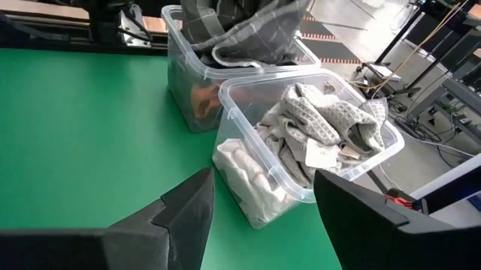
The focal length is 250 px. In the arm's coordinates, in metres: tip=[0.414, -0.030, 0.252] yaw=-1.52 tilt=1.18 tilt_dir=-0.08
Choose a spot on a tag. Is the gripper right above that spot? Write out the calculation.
Tag: at (321, 154)
Spot straight below the gripper: below the image
Error right in the image ≈ 0.092 m
Error up in the image ≈ 0.094 m
Image right, in the arm's axes = (cos(yaw), sin(yaw)) = (cos(-1.52), sin(-1.52)) = (0.051, -0.999)
Image up, in the arm's axes = (-sin(yaw), cos(yaw)) = (0.999, 0.051)
Move = error right × image right + error up × image up = 0.092 × (0.051, -0.999) + 0.094 × (0.999, 0.051) = (0.099, -0.087) m
Target = tip + move = (0.414, -0.030) + (0.099, -0.087) = (0.513, -0.117) m
Distance to move = √(0.099² + (-0.087)²) = 0.132 m
Lined up (within 0.02 m)? 0.132 ≥ 0.02, so no
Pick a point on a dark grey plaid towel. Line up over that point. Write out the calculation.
Dark grey plaid towel: at (237, 30)
Spot straight below the gripper: below the image
Error right in the image ≈ -0.009 m
Error up in the image ≈ 0.225 m
Image right, in the arm's axes = (cos(yaw), sin(yaw)) = (cos(-1.52), sin(-1.52)) = (0.051, -0.999)
Image up, in the arm's axes = (-sin(yaw), cos(yaw)) = (0.999, 0.051)
Move = error right × image right + error up × image up = -0.009 × (0.051, -0.999) + 0.225 × (0.999, 0.051) = (0.224, 0.020) m
Target = tip + move = (0.414, -0.030) + (0.224, 0.020) = (0.638, -0.010) m
Distance to move = √(0.224² + 0.020²) = 0.225 m
Lined up already (within 0.02 m)? 0.225 ≥ 0.02, so no
